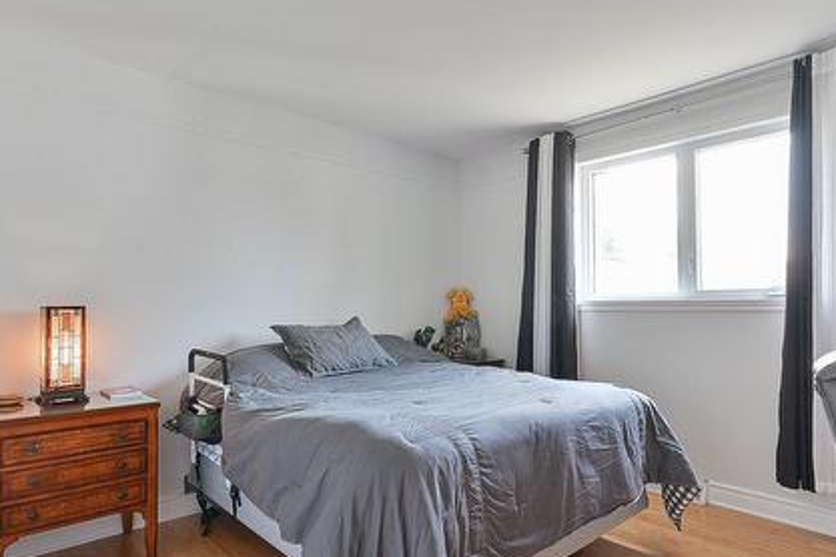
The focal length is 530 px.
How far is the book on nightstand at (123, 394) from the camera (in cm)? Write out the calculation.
Endpoints: (101, 395), (144, 393)
Physical size ≈ 20.8 cm
Size in the image = √((144 - 101)² + (395 - 393)²) = 43 px
Depth = focal length · physical size / size in the image = 530 · 20.8 / 43 = 256.4 cm
